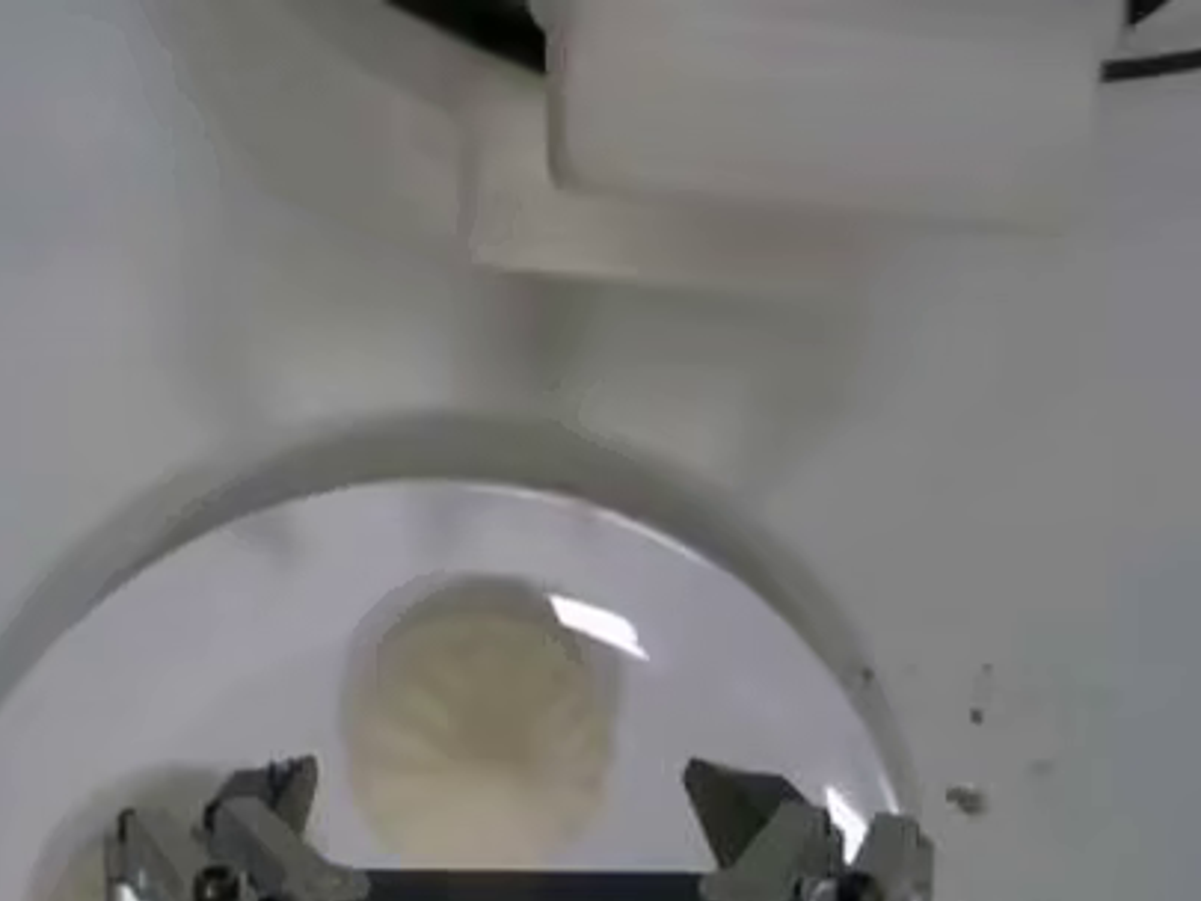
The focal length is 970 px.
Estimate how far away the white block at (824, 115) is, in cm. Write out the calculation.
Actual size ≈ 7.6 cm
Opposite edges: (550, 115), (1095, 115)
Size in the image = 1095 − 550 = 545 px
Depth = focal length × actual size ÷ size in the image = 970 × 7.6 ÷ 545 = 13.5 cm
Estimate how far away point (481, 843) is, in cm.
30.7
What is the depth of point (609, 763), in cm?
31.2
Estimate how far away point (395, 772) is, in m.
0.303
